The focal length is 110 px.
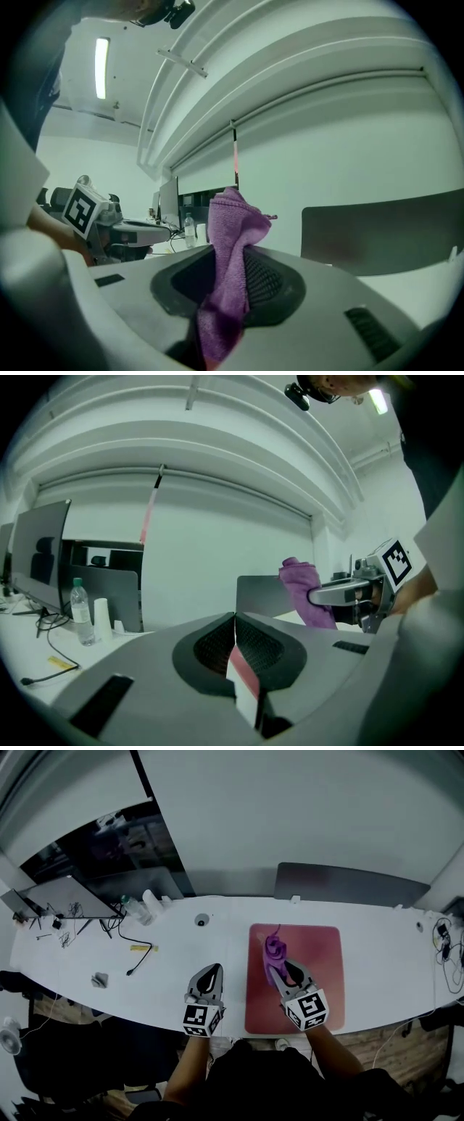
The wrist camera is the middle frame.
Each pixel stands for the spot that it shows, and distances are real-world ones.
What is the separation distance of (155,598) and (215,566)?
0.431 m

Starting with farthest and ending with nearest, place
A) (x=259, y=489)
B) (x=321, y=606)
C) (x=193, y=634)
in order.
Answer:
(x=259, y=489), (x=321, y=606), (x=193, y=634)

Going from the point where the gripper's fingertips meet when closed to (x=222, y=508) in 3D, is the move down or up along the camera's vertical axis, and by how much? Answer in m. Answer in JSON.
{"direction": "up", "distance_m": 0.438}

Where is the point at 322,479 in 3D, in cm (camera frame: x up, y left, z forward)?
(114.0, -128.4, 108.1)

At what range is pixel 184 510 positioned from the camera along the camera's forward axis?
670 mm

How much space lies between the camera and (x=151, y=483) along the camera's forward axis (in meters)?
0.581

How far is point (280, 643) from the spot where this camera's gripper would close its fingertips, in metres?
0.065

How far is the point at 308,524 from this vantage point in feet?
4.109

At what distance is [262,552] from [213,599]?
1.733 ft

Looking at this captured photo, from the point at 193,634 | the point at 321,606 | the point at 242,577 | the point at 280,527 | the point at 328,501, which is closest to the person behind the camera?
the point at 193,634

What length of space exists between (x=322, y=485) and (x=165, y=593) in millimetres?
1998

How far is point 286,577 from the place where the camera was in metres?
0.186

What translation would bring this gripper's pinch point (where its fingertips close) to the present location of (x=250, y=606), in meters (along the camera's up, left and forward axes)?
(-0.166, -0.073, 0.382)

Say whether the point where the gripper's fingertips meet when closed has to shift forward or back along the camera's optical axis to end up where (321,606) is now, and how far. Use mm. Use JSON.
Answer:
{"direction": "forward", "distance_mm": 32}

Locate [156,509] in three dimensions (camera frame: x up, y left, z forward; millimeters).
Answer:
(329, 495, 596)

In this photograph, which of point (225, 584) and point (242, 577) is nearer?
point (242, 577)

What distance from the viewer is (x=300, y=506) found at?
1093 mm

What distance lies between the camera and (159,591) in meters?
0.568

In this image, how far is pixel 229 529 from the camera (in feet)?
2.578

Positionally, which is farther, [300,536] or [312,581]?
[300,536]

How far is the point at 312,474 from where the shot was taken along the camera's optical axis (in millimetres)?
931

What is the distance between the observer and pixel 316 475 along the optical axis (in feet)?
3.260

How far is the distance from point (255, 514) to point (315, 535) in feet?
3.053

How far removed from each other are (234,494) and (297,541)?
83.3 cm

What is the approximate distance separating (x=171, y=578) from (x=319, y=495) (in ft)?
5.908

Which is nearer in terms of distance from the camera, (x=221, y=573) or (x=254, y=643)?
(x=254, y=643)

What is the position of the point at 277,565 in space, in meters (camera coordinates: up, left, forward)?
(-0.057, -0.401, 0.942)
